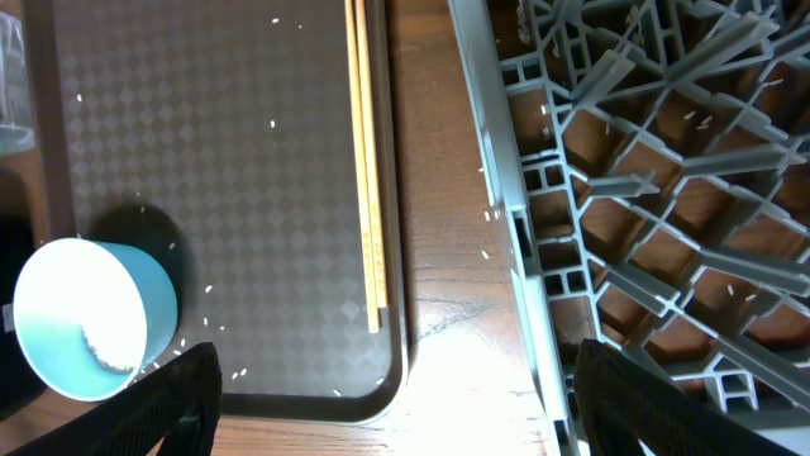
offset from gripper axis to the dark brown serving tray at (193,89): Left: 16.2cm / up: 3.6cm.
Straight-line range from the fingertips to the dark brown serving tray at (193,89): 30.5cm.
